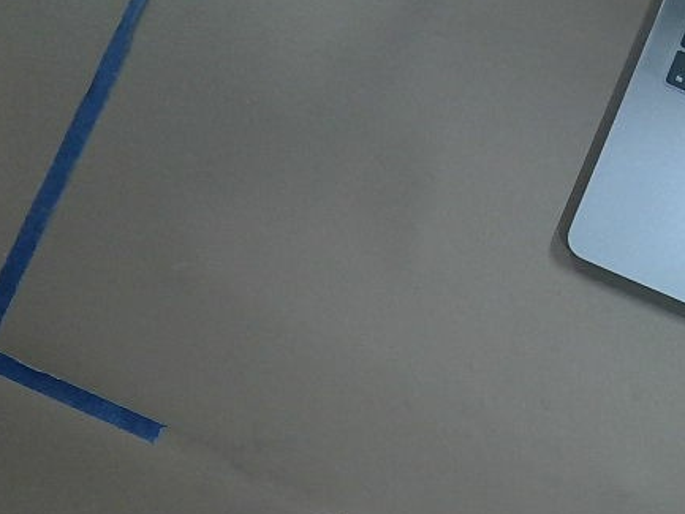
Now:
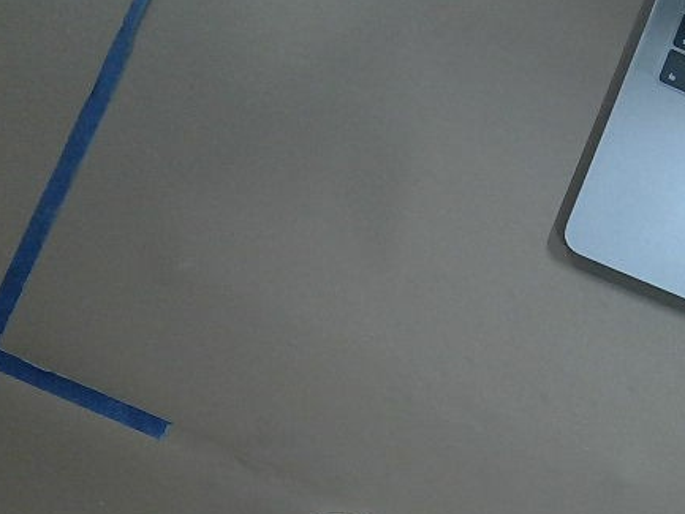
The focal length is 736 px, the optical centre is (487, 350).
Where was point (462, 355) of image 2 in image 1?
[462, 360]
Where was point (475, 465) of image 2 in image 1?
[474, 473]
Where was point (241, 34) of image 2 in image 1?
[240, 31]
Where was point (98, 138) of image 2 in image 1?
[95, 136]
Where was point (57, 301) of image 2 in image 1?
[51, 301]
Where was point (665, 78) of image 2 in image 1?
[672, 79]
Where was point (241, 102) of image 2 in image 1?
[239, 100]
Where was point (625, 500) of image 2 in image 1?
[627, 510]
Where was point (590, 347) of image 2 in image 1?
[593, 353]
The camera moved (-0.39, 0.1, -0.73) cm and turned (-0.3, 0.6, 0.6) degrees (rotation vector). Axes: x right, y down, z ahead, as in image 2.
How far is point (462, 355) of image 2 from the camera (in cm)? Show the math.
Same point in image 1: (462, 360)
Lens distortion: small
Corrected for the turn = (462, 360) rotated by (0.3, -0.6, -0.6) degrees = (454, 356)
Shift in x = 454 - 462 = -8 px, too small to triangulate
Depth by eye ≈ 36.4 cm
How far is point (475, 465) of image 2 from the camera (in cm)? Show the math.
Same point in image 1: (474, 473)
Lens distortion: small
Corrected for the turn = (474, 473) rotated by (0.3, -0.6, -0.6) degrees = (468, 469)
Shift in x = 468 - 475 = -7 px, too small to triangulate
Depth by eye ≈ 36.7 cm
